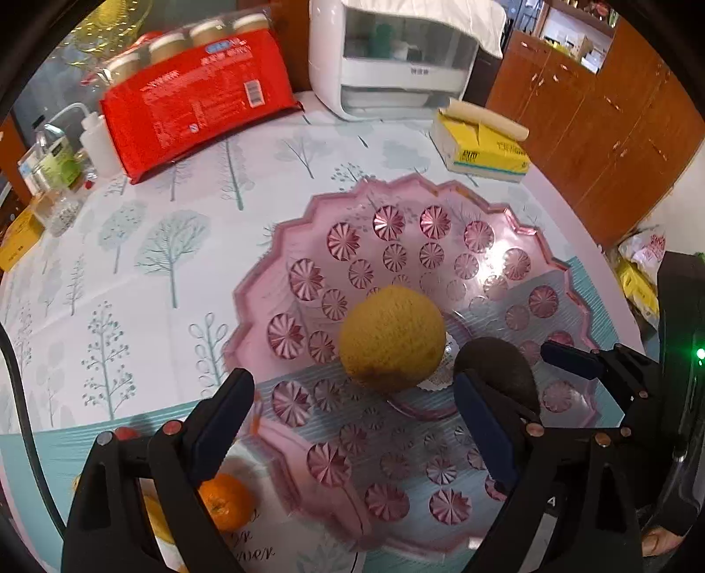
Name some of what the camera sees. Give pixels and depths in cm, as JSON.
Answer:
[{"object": "yellow tissue box", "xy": [483, 150], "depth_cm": 28.9}, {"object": "scalloped pink plastic tray", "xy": [441, 247], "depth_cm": 22.7}, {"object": "red plastic package", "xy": [194, 110], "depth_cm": 25.6}, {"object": "round yellow fruit", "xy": [392, 337], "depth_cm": 14.4}]

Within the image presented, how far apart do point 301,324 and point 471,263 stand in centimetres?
15.7

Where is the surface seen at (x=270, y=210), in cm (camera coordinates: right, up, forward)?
(-8.5, 9.4, 26.8)

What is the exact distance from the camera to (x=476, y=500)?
0.406 ft

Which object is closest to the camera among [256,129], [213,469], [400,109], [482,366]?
[213,469]

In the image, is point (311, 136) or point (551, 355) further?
point (311, 136)

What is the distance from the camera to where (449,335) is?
8.57 inches

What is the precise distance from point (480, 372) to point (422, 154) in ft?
1.026

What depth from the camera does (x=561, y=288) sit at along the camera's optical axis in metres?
0.186

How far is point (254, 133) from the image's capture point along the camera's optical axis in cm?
33.7

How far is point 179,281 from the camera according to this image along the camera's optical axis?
0.733 feet

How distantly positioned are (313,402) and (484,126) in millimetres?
392

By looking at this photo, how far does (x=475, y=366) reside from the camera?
163 millimetres

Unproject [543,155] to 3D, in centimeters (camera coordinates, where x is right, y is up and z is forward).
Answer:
(128.1, 95.5, 127.2)

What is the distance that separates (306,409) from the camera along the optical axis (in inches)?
6.08

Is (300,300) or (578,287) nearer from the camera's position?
(300,300)

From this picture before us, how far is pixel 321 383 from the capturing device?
0.565 feet

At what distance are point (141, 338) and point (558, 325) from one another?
376 mm
